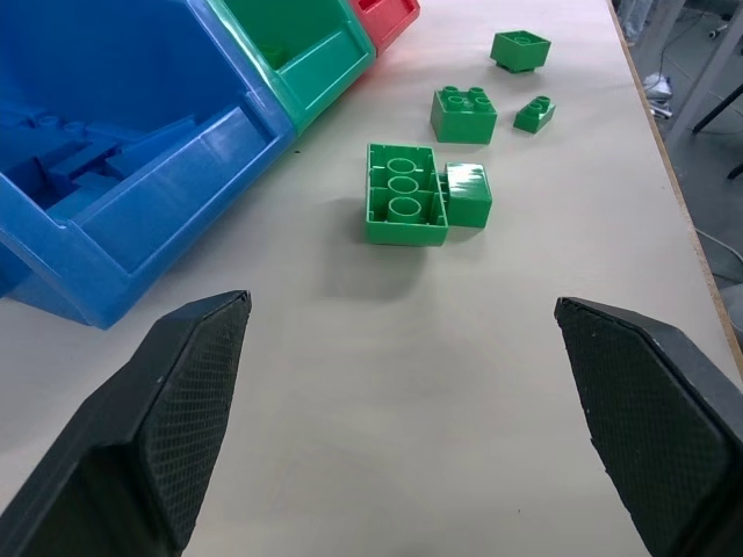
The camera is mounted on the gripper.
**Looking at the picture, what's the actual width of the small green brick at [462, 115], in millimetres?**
39 millimetres.

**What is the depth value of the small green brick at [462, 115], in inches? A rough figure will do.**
10 inches.

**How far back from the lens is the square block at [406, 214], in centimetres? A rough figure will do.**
19 centimetres.

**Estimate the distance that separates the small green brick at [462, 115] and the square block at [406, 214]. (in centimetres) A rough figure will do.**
10 centimetres.

